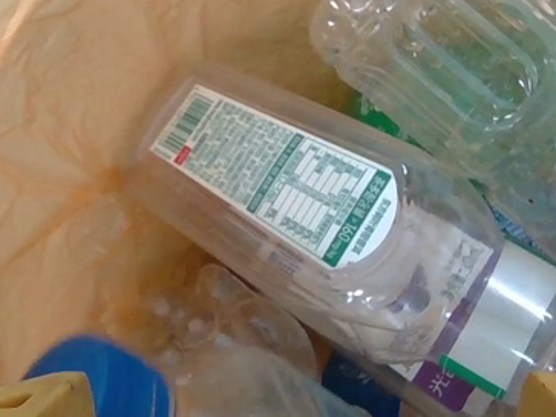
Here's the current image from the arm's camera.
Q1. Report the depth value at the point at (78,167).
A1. 16.8 centimeters

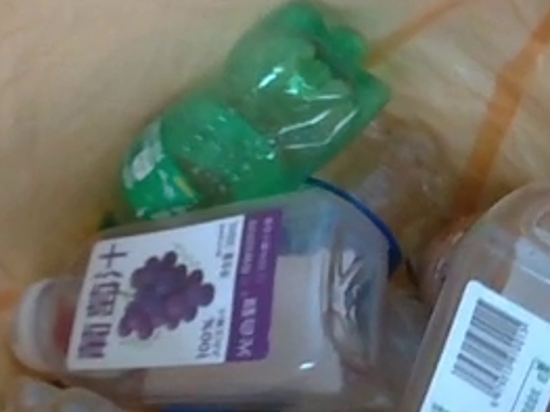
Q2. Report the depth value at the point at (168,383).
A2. 28.7 centimeters

